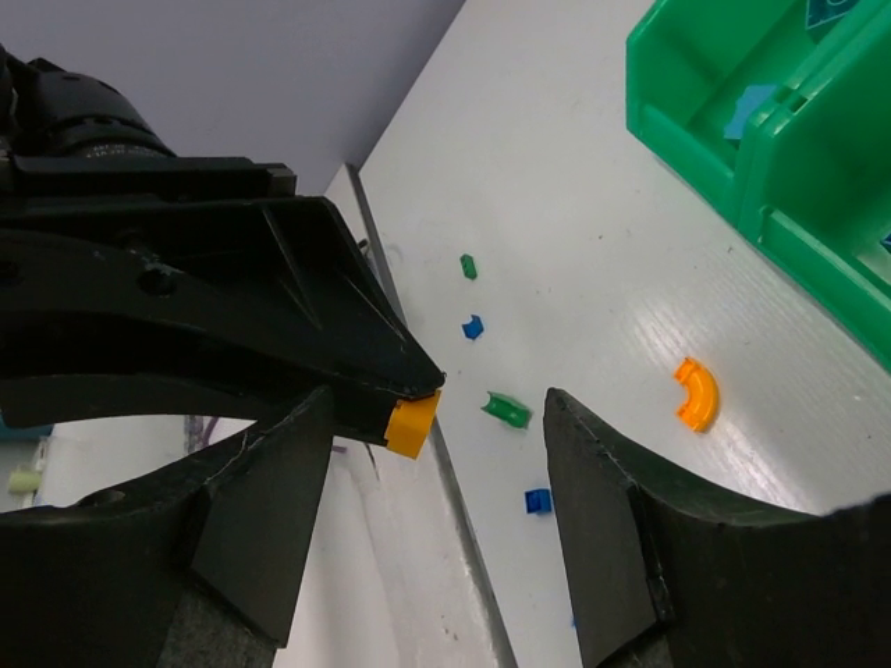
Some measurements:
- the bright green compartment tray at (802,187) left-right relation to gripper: Right.
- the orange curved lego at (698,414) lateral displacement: Right by 5.7 inches.
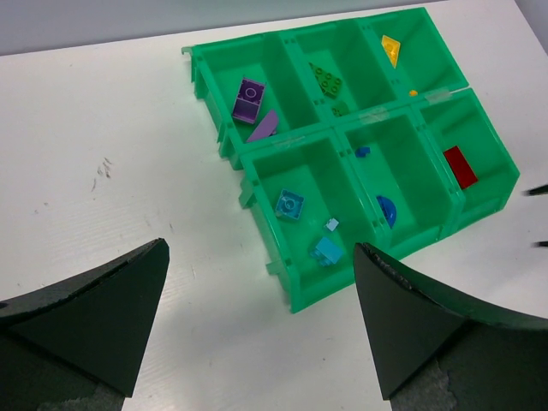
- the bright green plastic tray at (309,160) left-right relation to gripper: Right.
